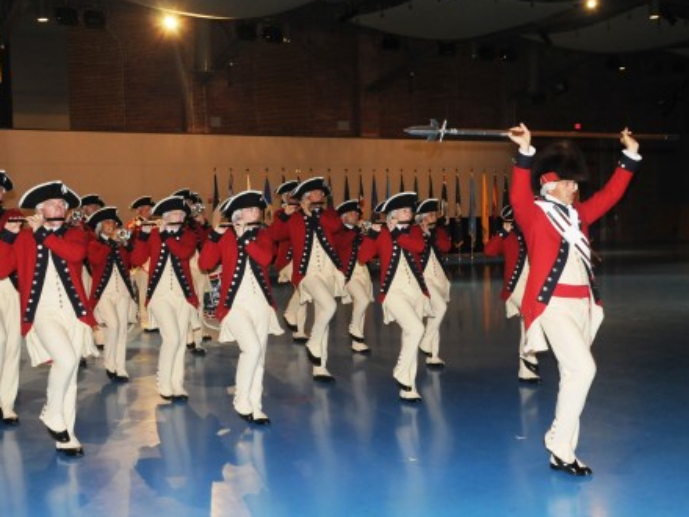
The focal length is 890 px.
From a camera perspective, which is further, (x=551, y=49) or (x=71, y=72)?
(x=551, y=49)

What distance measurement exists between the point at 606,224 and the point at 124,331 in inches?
1085

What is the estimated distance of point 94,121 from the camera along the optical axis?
22611 millimetres

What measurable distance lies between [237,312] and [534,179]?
2.69 m

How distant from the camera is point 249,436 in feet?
22.5

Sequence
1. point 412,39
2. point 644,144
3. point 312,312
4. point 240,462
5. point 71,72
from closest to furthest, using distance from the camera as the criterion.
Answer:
point 240,462 < point 312,312 < point 71,72 < point 412,39 < point 644,144

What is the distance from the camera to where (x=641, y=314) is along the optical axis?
13.0 meters

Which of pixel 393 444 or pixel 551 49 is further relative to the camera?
pixel 551 49

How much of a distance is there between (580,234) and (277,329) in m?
2.89

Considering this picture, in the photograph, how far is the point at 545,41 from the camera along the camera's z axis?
2348 cm

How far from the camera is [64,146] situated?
785 inches

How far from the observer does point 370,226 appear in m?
9.20

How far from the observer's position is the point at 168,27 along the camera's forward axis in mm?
22648

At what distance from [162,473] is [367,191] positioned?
752 inches

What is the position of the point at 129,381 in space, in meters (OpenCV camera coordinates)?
(-2.20, 1.26, 9.18)

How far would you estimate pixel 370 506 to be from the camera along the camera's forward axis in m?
5.17

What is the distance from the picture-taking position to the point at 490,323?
1265 cm

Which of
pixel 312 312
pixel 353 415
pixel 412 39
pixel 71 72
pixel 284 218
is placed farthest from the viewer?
pixel 412 39

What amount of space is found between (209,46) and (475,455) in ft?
59.9

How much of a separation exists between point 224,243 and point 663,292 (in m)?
10.9

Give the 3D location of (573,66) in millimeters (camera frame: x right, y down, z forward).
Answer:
(7385, -6175, 28443)

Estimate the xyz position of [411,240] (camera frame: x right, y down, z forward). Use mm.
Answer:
(636, -172, 8493)

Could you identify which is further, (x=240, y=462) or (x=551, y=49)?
(x=551, y=49)
